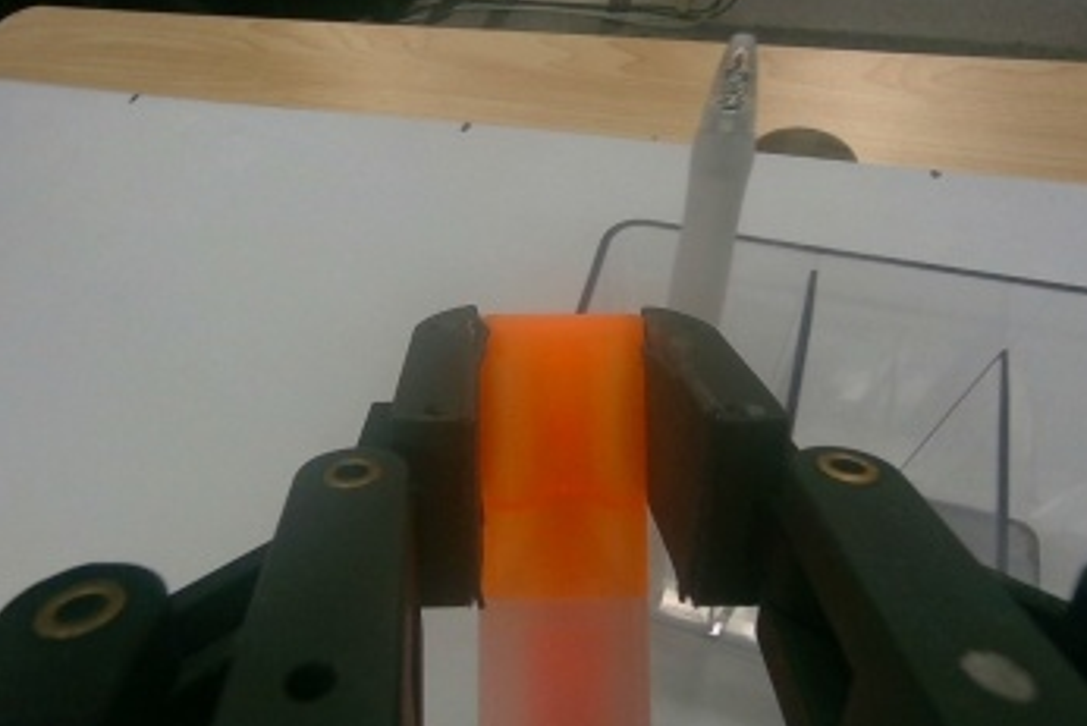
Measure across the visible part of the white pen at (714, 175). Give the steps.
Physical size ≈ 1.1 cm
Edges: (690, 170), (746, 182)
Apparent size = √((746 − 690)² + (182 − 170)²) = 57 px
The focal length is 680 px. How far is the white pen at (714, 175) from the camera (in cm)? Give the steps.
Depth = focal length × physical size / apparent size = 680 × 1.1 / 57 = 13.1 cm
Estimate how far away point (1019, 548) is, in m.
0.197
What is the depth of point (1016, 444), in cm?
21.1
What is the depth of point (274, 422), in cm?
25.5
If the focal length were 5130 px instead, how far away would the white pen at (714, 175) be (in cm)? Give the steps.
Depth = focal length × physical size / apparent size = 5130 × 1.1 / 57 = 99.0 cm
